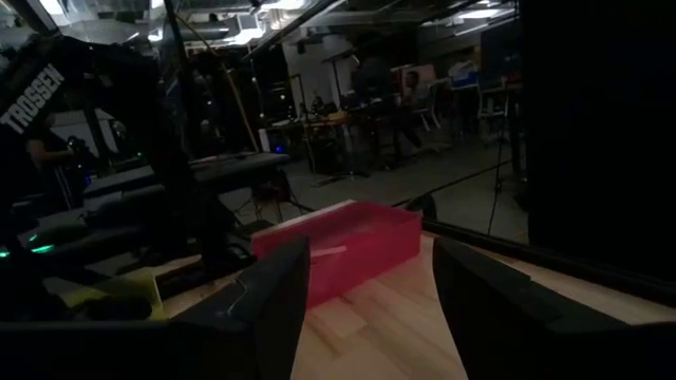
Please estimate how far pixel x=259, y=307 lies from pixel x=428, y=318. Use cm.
40.1 cm.
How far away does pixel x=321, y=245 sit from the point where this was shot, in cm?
69.1 cm.
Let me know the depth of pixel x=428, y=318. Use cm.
42.0 cm.
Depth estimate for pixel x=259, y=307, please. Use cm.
6.2 cm.
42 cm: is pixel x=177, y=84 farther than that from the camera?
Yes.
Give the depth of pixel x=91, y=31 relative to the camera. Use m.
3.755 m.
